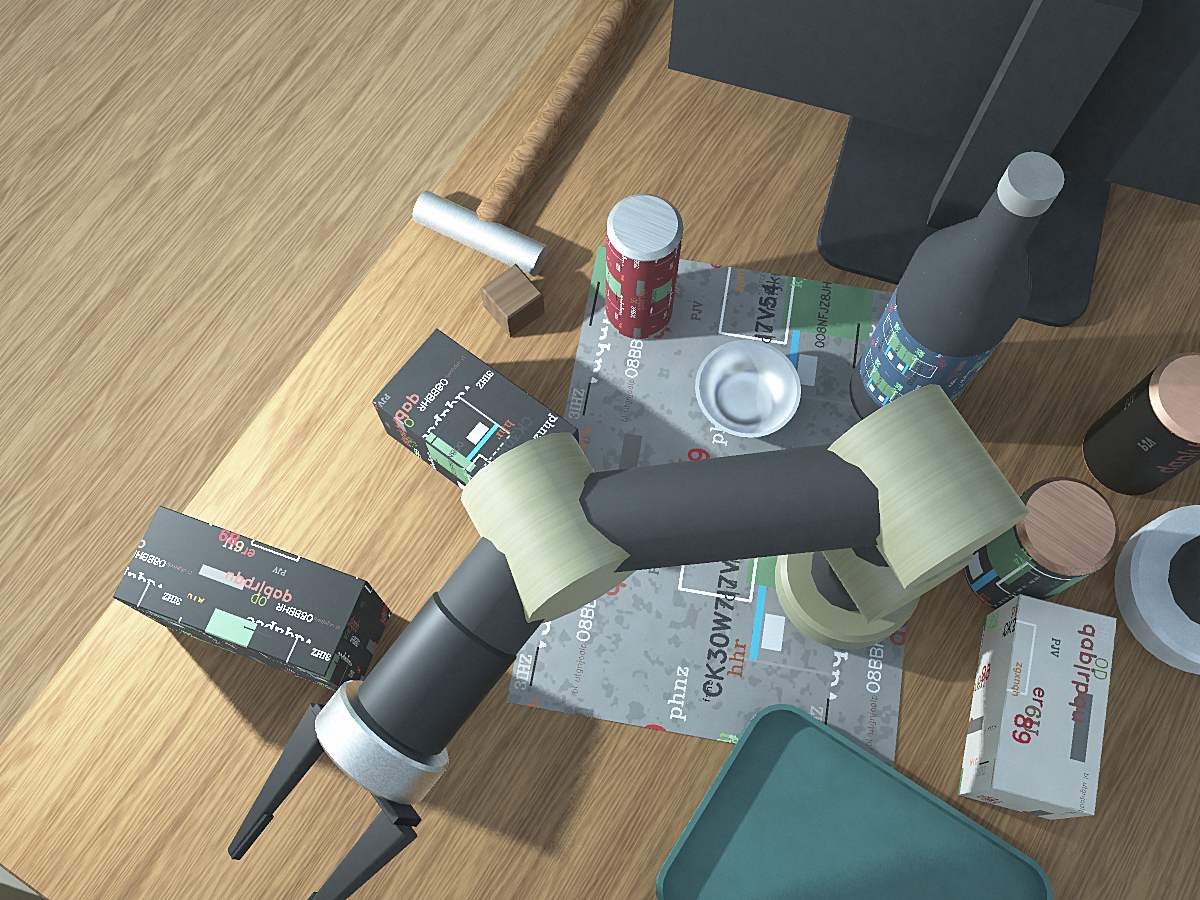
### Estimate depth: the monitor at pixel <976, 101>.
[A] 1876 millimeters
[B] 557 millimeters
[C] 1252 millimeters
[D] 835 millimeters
D

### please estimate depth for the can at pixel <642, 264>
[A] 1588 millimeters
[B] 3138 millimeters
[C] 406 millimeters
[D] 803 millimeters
D

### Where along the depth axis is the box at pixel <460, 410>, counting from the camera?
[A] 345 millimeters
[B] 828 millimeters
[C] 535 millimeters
B

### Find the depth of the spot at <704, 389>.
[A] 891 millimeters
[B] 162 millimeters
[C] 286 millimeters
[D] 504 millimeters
A

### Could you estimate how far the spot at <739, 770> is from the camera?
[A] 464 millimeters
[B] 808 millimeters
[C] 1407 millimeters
B

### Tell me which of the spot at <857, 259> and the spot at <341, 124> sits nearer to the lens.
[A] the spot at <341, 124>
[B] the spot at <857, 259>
B

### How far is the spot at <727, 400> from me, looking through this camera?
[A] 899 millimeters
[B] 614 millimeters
A

